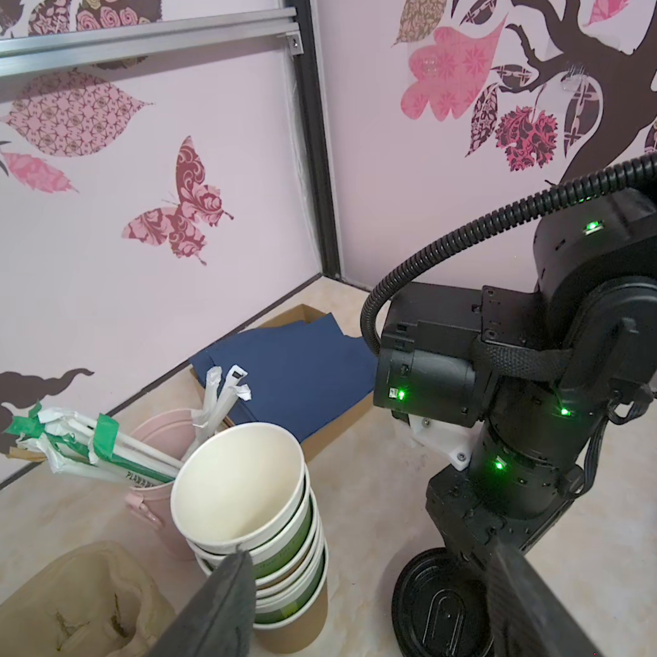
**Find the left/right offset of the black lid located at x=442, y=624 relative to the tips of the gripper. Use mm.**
67 millimetres to the right.

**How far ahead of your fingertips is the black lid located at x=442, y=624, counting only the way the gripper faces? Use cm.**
15.8 centimetres.

